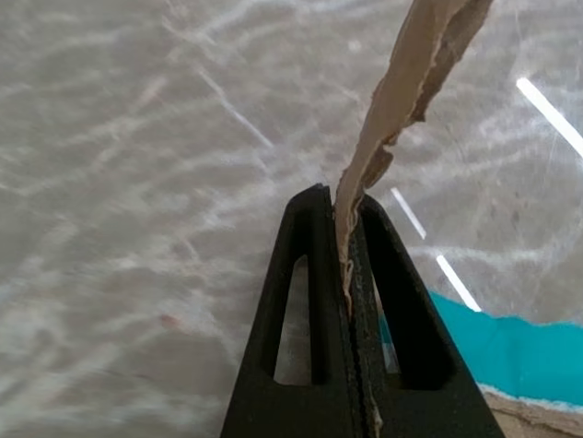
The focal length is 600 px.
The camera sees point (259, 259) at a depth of 6.2 in.
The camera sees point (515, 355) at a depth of 5.4 in.
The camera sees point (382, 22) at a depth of 8.2 in.
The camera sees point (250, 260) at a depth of 6.2 in.
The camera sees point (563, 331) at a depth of 5.6 in.
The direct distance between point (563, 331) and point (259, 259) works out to 3.0 in.
